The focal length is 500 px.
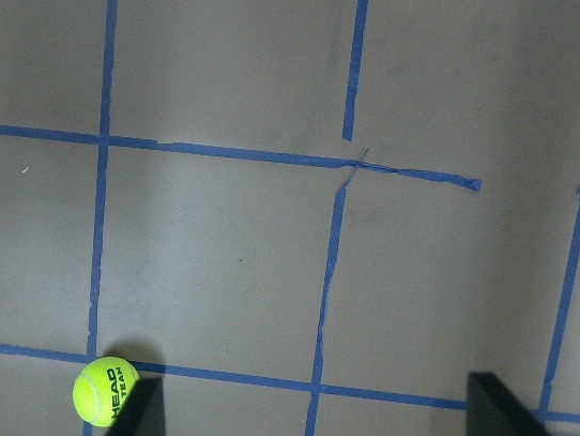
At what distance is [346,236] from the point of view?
0.507 meters

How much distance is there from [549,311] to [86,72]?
1.722 feet

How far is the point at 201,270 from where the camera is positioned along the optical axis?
516 millimetres

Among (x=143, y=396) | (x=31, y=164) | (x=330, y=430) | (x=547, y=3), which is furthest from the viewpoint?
(x=330, y=430)

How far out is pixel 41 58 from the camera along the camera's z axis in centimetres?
48.4

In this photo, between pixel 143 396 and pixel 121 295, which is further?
pixel 121 295

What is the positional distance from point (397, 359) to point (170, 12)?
418 mm

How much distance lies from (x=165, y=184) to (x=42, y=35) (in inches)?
7.47

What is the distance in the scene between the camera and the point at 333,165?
19.50 inches

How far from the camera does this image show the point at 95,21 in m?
0.477

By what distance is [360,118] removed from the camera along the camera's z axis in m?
0.487

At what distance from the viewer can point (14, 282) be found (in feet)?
1.716

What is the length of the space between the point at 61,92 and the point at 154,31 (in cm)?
11.3

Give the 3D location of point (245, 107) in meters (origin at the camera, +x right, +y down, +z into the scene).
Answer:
(-0.044, -0.109, 0.488)

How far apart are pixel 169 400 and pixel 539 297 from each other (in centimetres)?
40.2

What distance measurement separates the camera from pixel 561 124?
484 mm

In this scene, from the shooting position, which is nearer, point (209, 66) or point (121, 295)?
point (209, 66)

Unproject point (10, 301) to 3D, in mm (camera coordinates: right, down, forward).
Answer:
(-301, 90, 527)

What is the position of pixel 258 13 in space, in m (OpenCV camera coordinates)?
(-0.030, -0.197, 0.473)

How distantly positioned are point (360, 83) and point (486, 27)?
12.8cm

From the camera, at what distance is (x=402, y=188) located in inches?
19.58

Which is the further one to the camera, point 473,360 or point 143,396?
point 473,360

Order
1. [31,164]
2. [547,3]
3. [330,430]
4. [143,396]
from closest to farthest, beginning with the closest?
1. [143,396]
2. [547,3]
3. [31,164]
4. [330,430]
